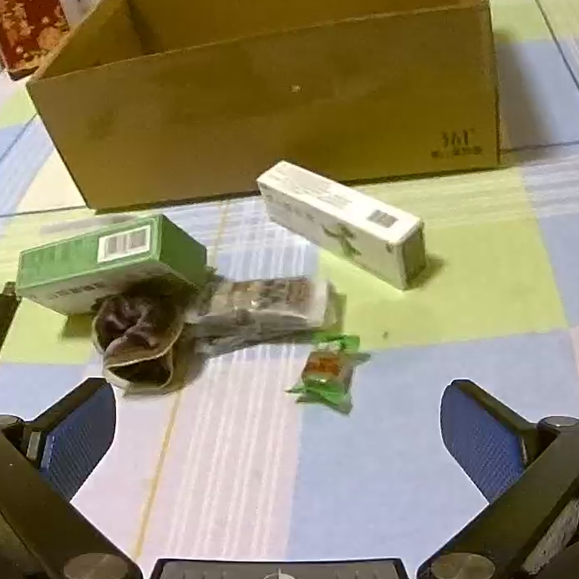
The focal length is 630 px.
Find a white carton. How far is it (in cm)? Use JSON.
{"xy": [343, 223], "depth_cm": 37.5}
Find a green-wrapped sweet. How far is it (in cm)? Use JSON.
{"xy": [328, 372], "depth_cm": 32.0}
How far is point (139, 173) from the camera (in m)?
0.473
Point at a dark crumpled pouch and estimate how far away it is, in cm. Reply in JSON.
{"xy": [139, 338], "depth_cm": 33.8}
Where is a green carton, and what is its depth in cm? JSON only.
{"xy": [109, 263], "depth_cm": 35.1}
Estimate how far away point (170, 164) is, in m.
0.463
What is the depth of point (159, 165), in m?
0.465
